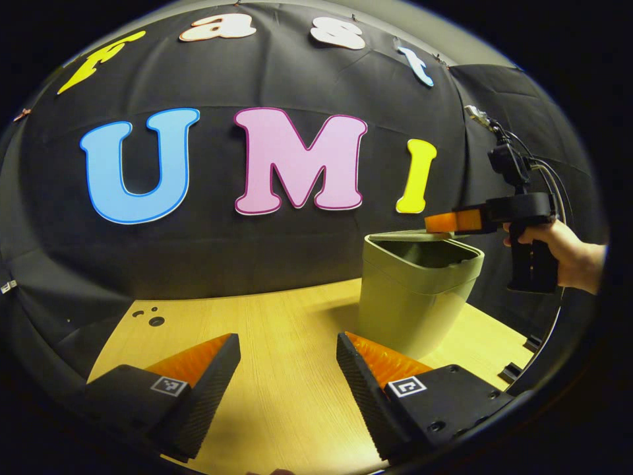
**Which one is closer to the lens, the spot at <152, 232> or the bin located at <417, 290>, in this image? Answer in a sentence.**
In the depth comparison of the spot at <152, 232> and the bin located at <417, 290>, the closer one is the bin located at <417, 290>.

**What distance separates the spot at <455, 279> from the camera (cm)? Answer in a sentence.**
The spot at <455, 279> appears at a camera distance of 28.7 cm.

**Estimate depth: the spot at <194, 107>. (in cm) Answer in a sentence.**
The estimated depth of the spot at <194, 107> from the camera is 33.5 cm.

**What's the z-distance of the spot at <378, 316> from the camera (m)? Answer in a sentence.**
Looking through the camera, the spot at <378, 316> is about 0.394 m away.

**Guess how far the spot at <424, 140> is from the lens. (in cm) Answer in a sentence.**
The distance between the lens and the spot at <424, 140> is 64.6 cm.

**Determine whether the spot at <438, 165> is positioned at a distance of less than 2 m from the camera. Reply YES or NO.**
YES

